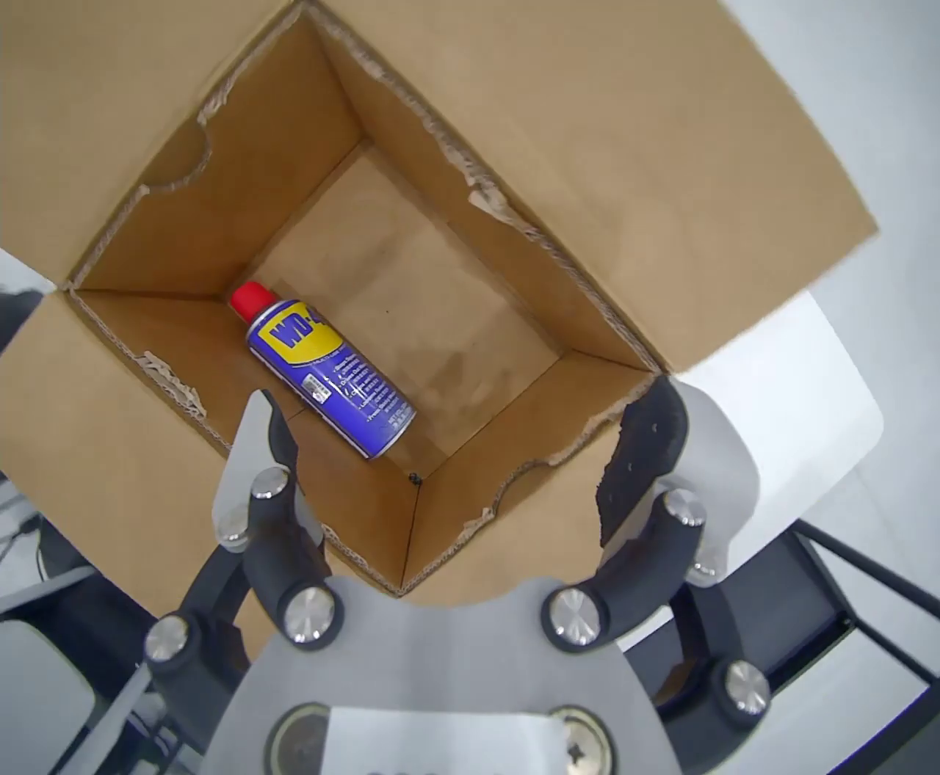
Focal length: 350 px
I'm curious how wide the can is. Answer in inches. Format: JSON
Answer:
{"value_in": 2.4}
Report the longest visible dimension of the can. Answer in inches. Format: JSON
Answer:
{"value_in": 7.7}
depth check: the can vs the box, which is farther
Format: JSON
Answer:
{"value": "can"}
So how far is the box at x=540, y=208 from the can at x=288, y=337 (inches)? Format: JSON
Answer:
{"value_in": 8.9}
